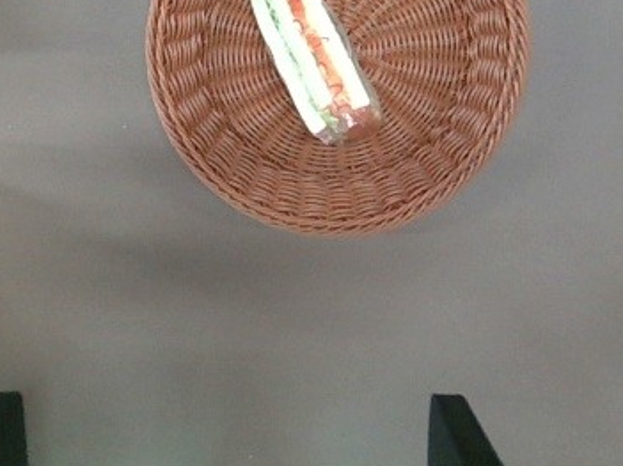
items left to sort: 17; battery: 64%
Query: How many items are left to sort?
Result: 17 items.
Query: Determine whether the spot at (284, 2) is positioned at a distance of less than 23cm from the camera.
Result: No.
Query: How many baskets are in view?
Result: Just one.
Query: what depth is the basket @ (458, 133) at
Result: Measured from the camera, the basket @ (458, 133) is 56.5cm away.
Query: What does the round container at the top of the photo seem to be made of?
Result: It seems to be made of woven wicker.
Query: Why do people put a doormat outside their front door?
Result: It lets people wipe dirt off their shoes before going inside.
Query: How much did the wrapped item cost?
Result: Can't tell from the photo.
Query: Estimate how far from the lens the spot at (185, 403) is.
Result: The estimated depth of the spot at (185, 403) from the camera is 69.8cm.
